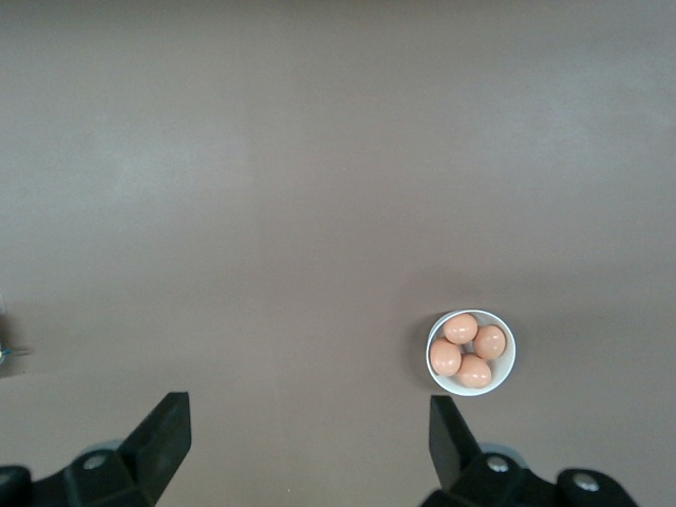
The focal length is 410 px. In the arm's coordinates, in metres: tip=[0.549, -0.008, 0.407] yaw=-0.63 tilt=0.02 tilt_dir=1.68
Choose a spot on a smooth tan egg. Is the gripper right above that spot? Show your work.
Smooth tan egg: at (445, 354)
Spot straight below the gripper: (334, 268)
Gap right in the image ~ 0.145 m
Gap up in the image ~ -0.110 m
Image right, in the arm's axes = (cos(yaw), sin(yaw)) = (cos(-0.63), sin(-0.63)) = (0.808, -0.589)
Image up, in the arm's axes = (-sin(yaw), cos(yaw)) = (0.589, 0.808)
Move = gap right * image right + gap up * image up = 0.145 * (0.808, -0.589) + (-0.110) * (0.589, 0.808) = (0.052, -0.174) m
New position = tip + move = (0.549, -0.008) + (0.052, -0.174) = (0.601, -0.182) m
Distance to move = sqrt(0.052**2 + (-0.174)**2) = 0.182 m
Lined up (within 0.02 m)? 0.182 >= 0.02, so no
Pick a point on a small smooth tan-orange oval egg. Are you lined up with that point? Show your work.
Small smooth tan-orange oval egg: at (489, 342)
Spot straight below the gripper: (334, 268)
Gap right in the image ~ 0.205 m
Gap up in the image ~ -0.097 m
Image right, in the arm's axes = (cos(yaw), sin(yaw)) = (cos(-0.63), sin(-0.63)) = (0.808, -0.589)
Image up, in the arm's axes = (-sin(yaw), cos(yaw)) = (0.589, 0.808)
Move = gap right * image right + gap up * image up = 0.205 * (0.808, -0.589) + (-0.097) * (0.589, 0.808) = (0.109, -0.199) m
New position = tip + move = (0.549, -0.008) + (0.109, -0.199) = (0.658, -0.207) m
Distance to move = sqrt(0.109**2 + (-0.199)**2) = 0.227 m
Lined up (within 0.02 m)? 0.227 >= 0.02, so no
